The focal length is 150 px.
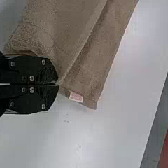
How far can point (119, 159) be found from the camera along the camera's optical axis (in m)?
0.376

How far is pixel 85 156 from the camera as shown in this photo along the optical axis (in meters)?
0.330

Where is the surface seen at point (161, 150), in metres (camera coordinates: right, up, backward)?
(0.990, -0.864, -1.814)

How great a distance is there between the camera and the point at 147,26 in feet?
1.361

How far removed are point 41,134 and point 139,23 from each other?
0.358 meters

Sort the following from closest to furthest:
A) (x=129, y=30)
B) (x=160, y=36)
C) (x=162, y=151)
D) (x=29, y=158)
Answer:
1. (x=29, y=158)
2. (x=129, y=30)
3. (x=160, y=36)
4. (x=162, y=151)

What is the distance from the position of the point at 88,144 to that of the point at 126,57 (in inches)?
8.97

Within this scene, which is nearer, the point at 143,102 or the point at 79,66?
the point at 79,66

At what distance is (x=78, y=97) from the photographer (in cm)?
29.1

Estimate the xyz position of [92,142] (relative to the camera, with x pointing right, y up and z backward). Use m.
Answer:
(0.020, -0.129, -0.337)

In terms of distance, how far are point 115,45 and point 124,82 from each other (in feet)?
0.309

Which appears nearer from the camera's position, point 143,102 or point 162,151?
point 143,102

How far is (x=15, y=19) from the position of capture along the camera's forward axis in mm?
261

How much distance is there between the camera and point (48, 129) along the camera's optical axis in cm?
29.1

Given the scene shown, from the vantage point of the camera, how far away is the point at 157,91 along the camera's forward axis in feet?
1.458

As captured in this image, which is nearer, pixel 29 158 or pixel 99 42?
pixel 29 158

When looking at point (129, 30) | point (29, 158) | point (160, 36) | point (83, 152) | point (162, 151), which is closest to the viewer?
point (29, 158)

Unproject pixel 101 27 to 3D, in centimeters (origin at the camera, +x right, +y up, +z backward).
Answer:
(3.9, 12.4, -32.6)

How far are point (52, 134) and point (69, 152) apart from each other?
0.179 ft

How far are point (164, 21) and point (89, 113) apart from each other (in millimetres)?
388

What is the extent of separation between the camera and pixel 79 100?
292 millimetres

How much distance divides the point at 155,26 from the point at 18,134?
17.61 inches

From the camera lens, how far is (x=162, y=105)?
1.792 meters
